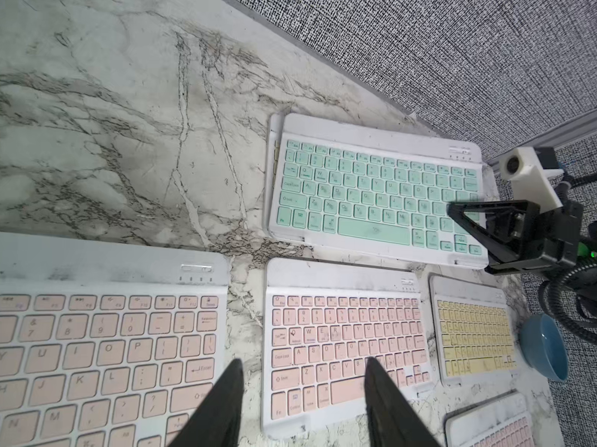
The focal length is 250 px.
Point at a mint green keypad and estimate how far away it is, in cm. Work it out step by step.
Position in the image: (348, 193)
Endpoints: (375, 240), (389, 157)
Size in pixels = sqrt((389 - 375)**2 + (240 - 157)**2) = 84 px
Actual size ~ 10.1 cm
Depth = focal length * actual size / size in pixels = 250 * 10.1 / 84 = 30.1 cm
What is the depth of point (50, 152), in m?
0.181
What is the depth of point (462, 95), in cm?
51.0
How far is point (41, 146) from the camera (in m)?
0.179
